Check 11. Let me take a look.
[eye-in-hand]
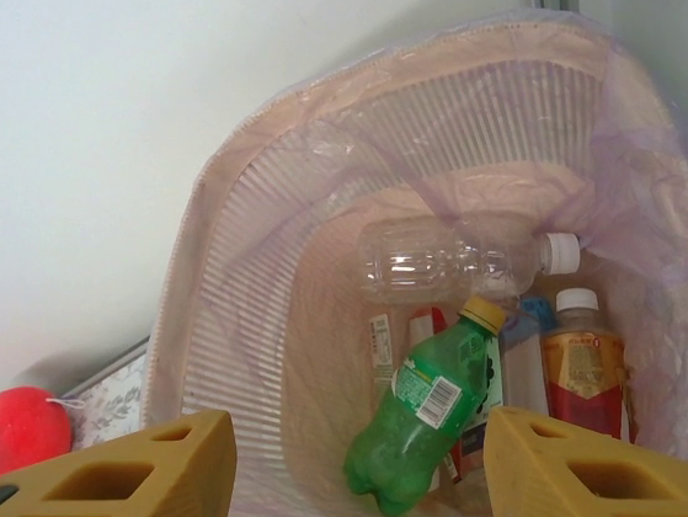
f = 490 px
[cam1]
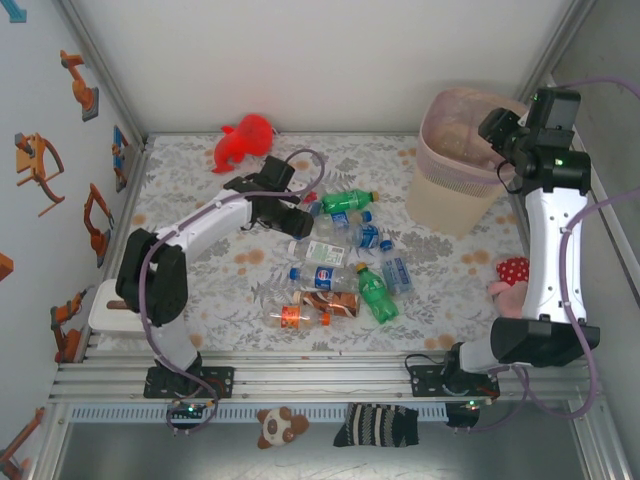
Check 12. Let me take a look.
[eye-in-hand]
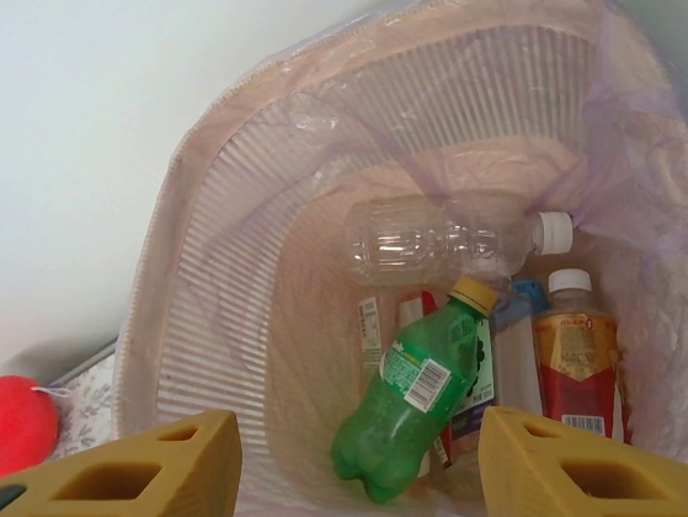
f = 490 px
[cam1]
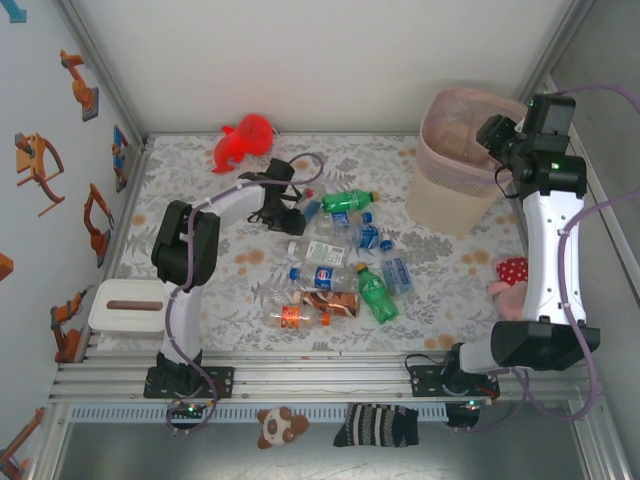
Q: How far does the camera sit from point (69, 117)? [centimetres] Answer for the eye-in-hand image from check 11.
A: 45.3 cm
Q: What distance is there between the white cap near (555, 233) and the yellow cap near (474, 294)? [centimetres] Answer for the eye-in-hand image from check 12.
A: 7.5 cm
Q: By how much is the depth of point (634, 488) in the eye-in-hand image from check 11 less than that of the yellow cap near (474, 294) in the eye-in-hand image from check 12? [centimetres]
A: 26.1 cm
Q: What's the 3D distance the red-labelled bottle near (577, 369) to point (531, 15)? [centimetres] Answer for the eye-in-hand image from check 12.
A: 22.1 cm
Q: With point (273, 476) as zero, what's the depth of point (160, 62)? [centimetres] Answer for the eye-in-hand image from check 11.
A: 16.6 cm
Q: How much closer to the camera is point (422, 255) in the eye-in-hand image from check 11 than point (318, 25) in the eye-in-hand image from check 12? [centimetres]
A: 11.0 cm
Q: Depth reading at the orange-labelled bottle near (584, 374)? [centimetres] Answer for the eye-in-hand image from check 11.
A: 32.8 cm
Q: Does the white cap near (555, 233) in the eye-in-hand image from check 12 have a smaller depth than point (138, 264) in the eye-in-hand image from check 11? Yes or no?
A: yes
